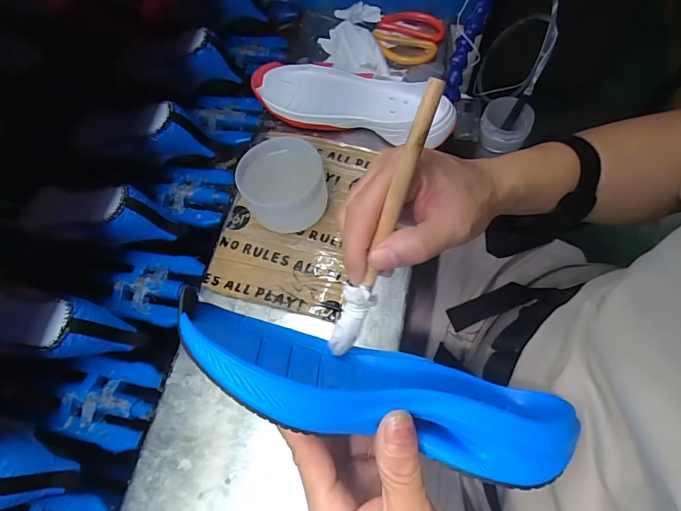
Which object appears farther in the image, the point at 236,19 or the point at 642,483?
the point at 236,19

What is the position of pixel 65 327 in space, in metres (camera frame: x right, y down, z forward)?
(-0.278, 0.073, 0.404)

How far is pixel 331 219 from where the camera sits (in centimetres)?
48.3

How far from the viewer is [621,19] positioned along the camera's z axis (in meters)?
1.11

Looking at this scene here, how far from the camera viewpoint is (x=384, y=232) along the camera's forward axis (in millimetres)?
242

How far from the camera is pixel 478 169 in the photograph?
0.27 m

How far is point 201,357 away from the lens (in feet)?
0.65

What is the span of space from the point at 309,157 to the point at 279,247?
110 mm

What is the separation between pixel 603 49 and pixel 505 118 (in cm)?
86.1

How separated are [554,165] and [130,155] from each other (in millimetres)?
554

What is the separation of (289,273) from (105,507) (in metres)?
0.31

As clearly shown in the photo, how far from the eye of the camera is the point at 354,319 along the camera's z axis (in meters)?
0.27

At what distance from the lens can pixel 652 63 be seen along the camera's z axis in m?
1.17

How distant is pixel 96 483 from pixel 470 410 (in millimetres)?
407

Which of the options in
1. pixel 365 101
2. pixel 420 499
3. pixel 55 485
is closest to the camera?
pixel 420 499

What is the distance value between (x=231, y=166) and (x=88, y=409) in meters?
0.43

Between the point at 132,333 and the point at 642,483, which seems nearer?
the point at 642,483

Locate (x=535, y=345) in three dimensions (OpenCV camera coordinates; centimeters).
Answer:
(16.3, 7.5, 33.6)

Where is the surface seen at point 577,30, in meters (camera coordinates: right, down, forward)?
(0.661, -0.627, 1.116)

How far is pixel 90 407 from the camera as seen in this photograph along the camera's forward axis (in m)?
0.46

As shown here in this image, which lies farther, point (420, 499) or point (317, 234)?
point (317, 234)

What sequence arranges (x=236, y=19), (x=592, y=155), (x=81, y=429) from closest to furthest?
(x=592, y=155) < (x=81, y=429) < (x=236, y=19)

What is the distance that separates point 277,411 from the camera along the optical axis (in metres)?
0.20
